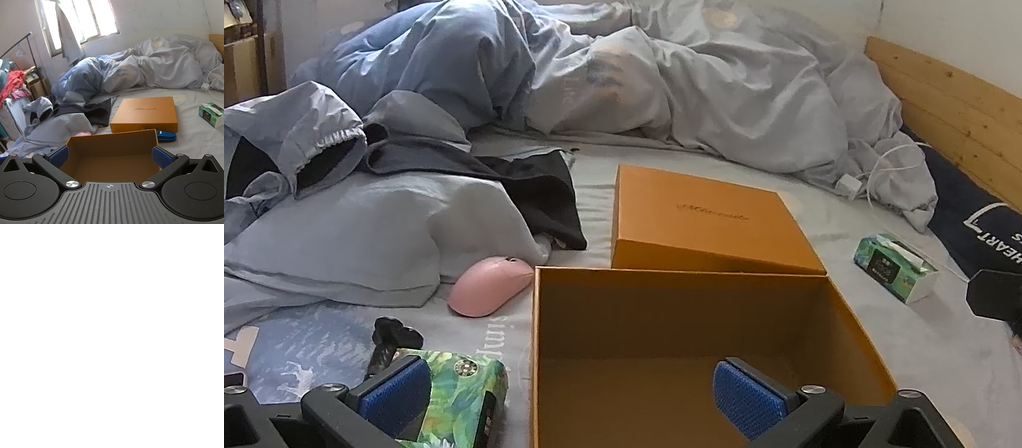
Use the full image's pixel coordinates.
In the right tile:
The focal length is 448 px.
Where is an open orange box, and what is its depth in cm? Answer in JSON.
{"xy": [685, 321], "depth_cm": 38.8}
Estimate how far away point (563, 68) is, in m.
0.852
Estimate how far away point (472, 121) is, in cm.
82.8
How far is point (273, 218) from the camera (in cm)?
44.2
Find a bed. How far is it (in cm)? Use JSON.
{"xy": [923, 327], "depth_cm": 48.8}
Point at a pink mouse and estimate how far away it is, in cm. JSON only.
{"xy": [490, 294], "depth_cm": 46.3}
